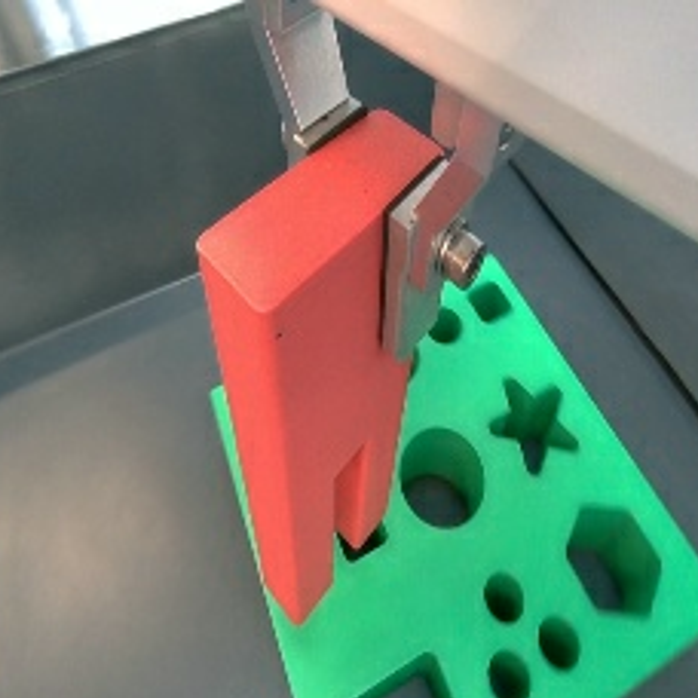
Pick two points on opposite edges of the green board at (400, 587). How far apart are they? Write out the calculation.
Physical size ≈ 22.6 cm
Edges: (284, 667), (615, 440)
Size in the image = √((615 - 284)² + (667 - 440)²) = 401 px
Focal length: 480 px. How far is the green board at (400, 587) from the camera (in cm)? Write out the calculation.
Depth = focal length × physical size / size in the image = 480 × 22.6 / 401 = 27.1 cm
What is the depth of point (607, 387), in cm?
37.8
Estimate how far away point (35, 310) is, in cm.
40.8
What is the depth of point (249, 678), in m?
0.29
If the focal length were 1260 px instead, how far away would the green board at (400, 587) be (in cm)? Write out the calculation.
Depth = focal length × physical size / size in the image = 1260 × 22.6 / 401 = 71.0 cm
